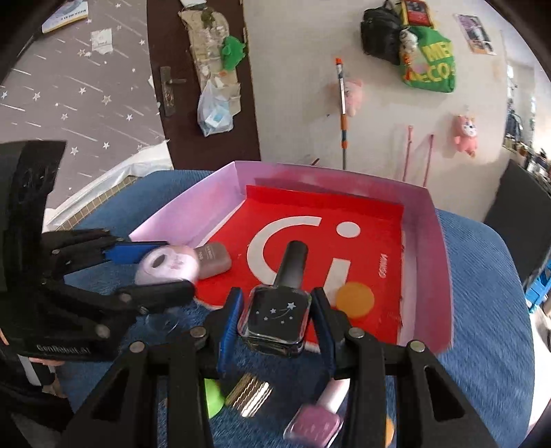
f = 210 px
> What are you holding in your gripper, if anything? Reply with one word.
Bottle
> how far is it the black nail polish bottle near (276,315) to the surface at (403,253)
Use a full sentence.
A string stretched from the black nail polish bottle near (276,315) to the surface at (403,253) would measure 20.6 cm.
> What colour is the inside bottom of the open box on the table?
Red
> How far off is the surface at (281,410) from whoever took this picture? Use a full sentence.
The surface at (281,410) sits 12.5 cm from the camera.
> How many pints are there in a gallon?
8 pints
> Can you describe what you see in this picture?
A black robotic gripper is in front of a pink-sided open box with a red inside, on a table with a blue cloth and several small objects, with a wall and a dark door with bags hanging on it in the background.
